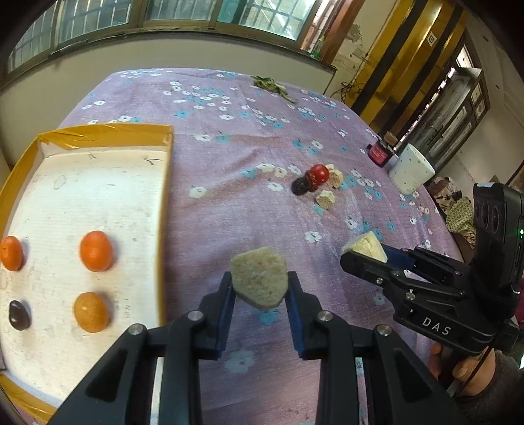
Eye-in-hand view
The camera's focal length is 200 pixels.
Estimate depth: the table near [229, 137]. Measure in millimetres. Just the number.
291
Now determine: the pale cut chunk or the small dark jar, which is farther from the camera?
small dark jar
Which is the more distant of the shallow yellow-rimmed tray and the white cup?
white cup
